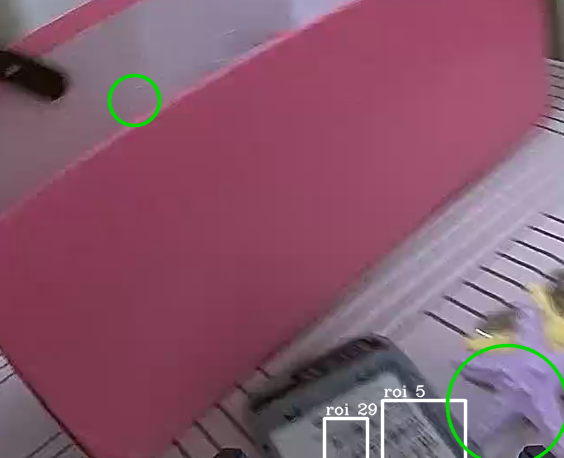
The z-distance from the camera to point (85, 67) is 0.360 m.
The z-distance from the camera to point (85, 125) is 0.370 m.
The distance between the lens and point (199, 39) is 0.403 m.
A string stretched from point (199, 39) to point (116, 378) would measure 0.263 m.
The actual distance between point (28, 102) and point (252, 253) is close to 0.200 m.
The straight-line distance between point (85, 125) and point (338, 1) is 0.174 m.
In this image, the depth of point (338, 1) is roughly 0.404 m.
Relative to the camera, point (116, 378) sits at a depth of 0.199 m.
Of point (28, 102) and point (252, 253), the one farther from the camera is point (28, 102).
